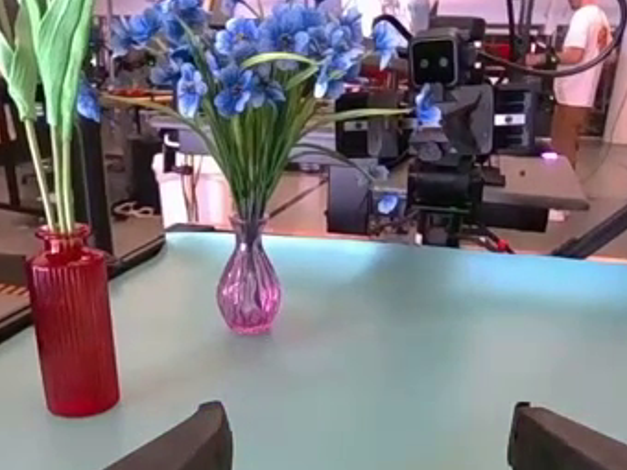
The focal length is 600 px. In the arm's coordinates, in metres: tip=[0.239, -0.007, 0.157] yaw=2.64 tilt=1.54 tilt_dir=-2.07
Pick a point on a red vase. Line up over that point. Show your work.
Red vase: pixel (69, 266)
Going straight down, the gripper lands: below the picture
Gap right in the picture ~ -0.176 m
Gap up in the picture ~ 0.286 m
Picture right, in the arm's axes = (cos(yaw), sin(yaw)) = (cos(2.64), sin(2.64)) = (-0.877, 0.481)
Picture up, in the arm's axes = (-sin(yaw), cos(yaw)) = (-0.481, -0.877)
Move = gap right * picture right + gap up * picture up = -0.176 * (-0.877, 0.481) + 0.286 * (-0.481, -0.877) = (0.017, -0.335) m
Goal = tip + move = (0.239, -0.007) + (0.017, -0.335) = (0.256, -0.342) m
Distance to move = sqrt(0.017**2 + (-0.335)**2) = 0.335 m
Lined up before the move (within 0.02 m)? 0.335 >= 0.02, so no
